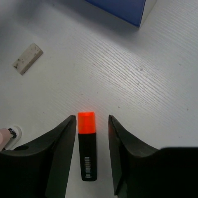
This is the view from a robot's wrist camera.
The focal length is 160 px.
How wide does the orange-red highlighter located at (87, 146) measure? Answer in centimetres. 2.6 centimeters
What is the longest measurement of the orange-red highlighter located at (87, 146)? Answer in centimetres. 10.4 centimeters
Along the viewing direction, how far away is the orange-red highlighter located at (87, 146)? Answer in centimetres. 24.2 centimeters
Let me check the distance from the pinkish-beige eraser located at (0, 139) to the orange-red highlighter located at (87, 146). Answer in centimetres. 12.8 centimeters
